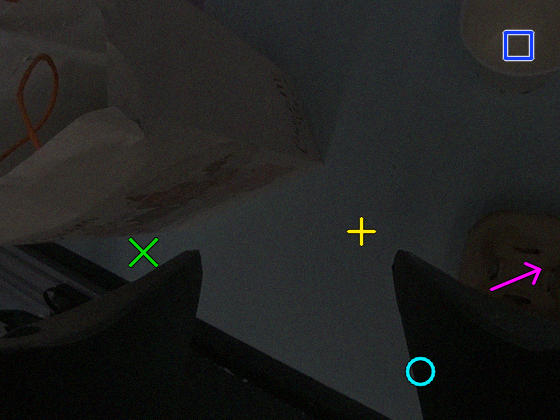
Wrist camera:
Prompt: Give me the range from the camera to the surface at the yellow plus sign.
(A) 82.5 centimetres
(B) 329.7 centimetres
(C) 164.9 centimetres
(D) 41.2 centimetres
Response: (D) 41.2 centimetres

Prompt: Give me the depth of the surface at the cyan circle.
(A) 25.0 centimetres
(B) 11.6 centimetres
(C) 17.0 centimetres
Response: (B) 11.6 centimetres

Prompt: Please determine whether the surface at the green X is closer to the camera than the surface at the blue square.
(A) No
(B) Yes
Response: (A) No

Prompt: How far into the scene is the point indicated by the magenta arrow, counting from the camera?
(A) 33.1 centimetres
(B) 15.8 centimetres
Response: (A) 33.1 centimetres

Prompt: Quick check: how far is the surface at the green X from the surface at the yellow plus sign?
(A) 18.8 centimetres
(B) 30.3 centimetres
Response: (B) 30.3 centimetres

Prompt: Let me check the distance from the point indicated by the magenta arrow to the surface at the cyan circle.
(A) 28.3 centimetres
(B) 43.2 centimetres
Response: (A) 28.3 centimetres

